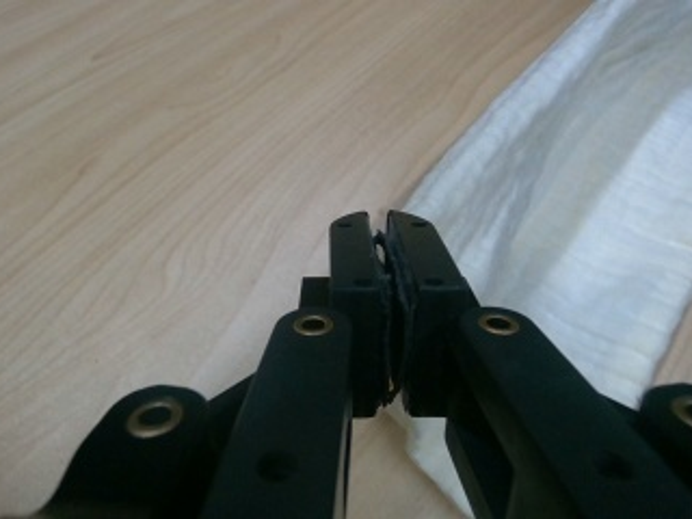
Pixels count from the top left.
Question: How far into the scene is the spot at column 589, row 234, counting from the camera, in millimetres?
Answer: Roughly 197 millimetres from the viewpoint.

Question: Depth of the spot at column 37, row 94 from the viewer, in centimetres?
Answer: Roughly 24 centimetres.

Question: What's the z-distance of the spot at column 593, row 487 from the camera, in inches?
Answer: The spot at column 593, row 487 sits about 2 inches away.

